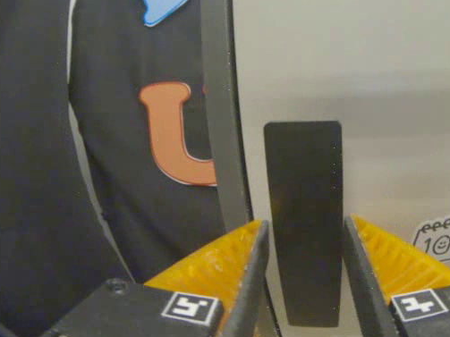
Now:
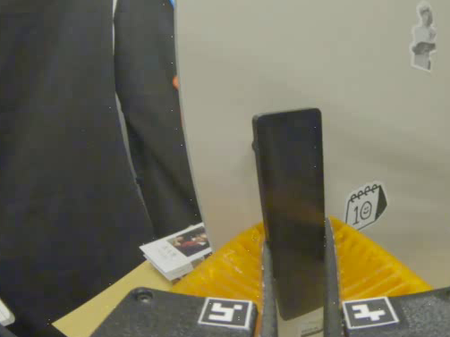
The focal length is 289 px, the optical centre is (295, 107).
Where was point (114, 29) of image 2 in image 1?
[72, 29]
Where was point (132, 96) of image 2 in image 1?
[91, 112]
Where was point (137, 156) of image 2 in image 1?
[100, 187]
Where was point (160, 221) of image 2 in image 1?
[136, 265]
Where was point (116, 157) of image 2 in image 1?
[75, 188]
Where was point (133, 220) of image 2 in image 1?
[105, 263]
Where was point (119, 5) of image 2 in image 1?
[79, 0]
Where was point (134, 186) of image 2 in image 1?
[100, 223]
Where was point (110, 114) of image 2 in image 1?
[64, 134]
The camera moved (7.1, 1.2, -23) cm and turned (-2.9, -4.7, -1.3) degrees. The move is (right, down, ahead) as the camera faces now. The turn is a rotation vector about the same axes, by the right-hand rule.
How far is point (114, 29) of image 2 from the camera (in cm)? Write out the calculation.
Same point in image 1: (72, 29)
Lens distortion: too large to triangulate
Depth ~ 100.3 cm
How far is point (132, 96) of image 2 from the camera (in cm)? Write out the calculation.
Same point in image 1: (91, 112)
Lens distortion: too large to triangulate
Depth ~ 99.2 cm
